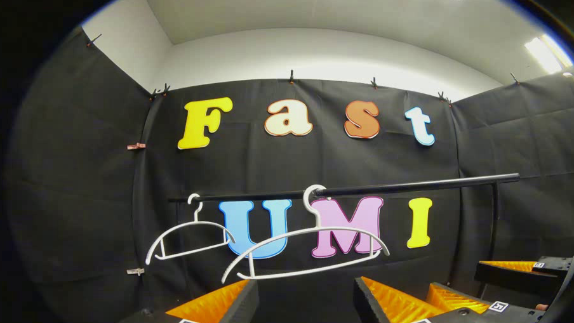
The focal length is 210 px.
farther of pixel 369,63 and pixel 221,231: Pixel 369,63
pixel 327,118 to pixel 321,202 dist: 0.49 m
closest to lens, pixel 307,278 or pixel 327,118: Pixel 307,278
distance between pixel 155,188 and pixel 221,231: 0.46 m
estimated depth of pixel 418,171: 0.91 m
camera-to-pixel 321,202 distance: 0.90 m
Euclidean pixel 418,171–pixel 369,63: 0.87 m
